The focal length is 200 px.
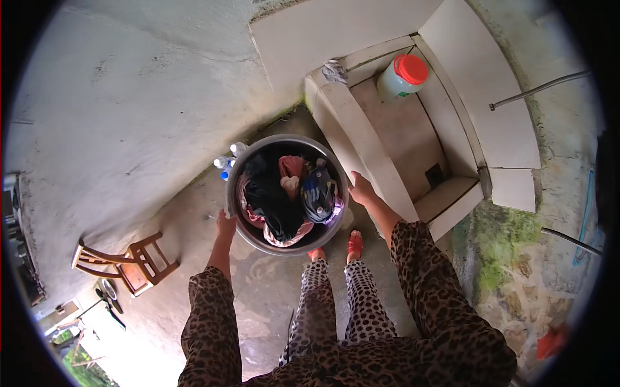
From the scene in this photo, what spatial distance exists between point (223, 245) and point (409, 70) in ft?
3.009

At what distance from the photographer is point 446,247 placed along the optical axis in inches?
46.74

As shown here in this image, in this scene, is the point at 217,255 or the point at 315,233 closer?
the point at 217,255

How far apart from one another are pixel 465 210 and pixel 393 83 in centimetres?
69.7

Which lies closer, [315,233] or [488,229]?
[315,233]

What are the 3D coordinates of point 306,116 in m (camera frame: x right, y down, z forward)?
(-0.014, -0.372, 1.094)

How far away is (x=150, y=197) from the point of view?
820 mm

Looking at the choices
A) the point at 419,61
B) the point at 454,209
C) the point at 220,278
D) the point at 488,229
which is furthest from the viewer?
the point at 488,229

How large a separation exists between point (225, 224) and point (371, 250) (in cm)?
95.7

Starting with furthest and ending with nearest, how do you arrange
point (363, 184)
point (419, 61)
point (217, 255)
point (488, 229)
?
point (488, 229) > point (419, 61) > point (363, 184) > point (217, 255)

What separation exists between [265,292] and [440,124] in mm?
1430

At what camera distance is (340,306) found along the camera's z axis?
1108 mm

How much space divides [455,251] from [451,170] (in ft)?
2.499

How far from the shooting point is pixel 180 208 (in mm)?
1104

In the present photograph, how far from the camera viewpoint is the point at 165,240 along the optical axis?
41.83 inches

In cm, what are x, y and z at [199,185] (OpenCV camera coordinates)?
(-65.6, 2.0, 106.8)

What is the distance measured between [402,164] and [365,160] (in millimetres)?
393

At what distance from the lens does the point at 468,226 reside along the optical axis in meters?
1.148

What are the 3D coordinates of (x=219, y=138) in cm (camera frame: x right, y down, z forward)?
(-40.1, -19.4, 82.0)

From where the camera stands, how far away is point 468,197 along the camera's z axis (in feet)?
2.461

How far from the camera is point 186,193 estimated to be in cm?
108.0

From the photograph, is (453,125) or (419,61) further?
(453,125)

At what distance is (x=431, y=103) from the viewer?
0.838 meters
